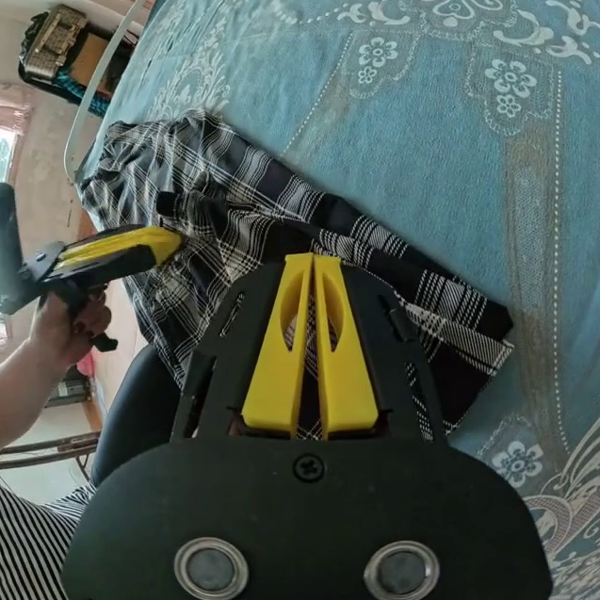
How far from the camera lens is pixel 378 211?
19.7cm

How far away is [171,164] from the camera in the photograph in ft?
1.094

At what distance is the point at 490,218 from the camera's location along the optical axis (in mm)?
150

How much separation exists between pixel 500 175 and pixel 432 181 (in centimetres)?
5.3

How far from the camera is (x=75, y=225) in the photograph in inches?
100.31

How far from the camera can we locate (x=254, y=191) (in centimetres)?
26.0

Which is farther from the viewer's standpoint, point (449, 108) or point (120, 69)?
point (120, 69)

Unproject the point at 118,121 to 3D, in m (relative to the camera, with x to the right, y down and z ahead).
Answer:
(-0.467, -0.424, 0.474)

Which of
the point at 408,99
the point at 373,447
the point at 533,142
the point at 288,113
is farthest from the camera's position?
the point at 288,113

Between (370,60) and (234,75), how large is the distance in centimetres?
22.0

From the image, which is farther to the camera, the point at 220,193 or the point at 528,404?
the point at 220,193

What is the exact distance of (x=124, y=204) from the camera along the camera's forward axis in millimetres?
458

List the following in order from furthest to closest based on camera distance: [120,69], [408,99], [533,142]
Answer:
[120,69], [408,99], [533,142]

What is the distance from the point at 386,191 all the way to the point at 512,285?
4.71 inches

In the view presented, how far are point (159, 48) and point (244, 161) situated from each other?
2.205 ft

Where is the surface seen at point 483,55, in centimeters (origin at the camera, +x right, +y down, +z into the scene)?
(15.7, -20.2, 12.5)

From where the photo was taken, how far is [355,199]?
8.16 inches

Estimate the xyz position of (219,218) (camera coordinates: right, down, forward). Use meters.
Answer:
(-0.083, -0.082, 0.257)

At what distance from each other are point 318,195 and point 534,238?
0.567 feet

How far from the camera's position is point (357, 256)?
19.3cm

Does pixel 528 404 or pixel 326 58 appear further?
pixel 326 58

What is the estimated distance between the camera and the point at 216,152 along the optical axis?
0.294 meters

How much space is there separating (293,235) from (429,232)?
0.362 ft
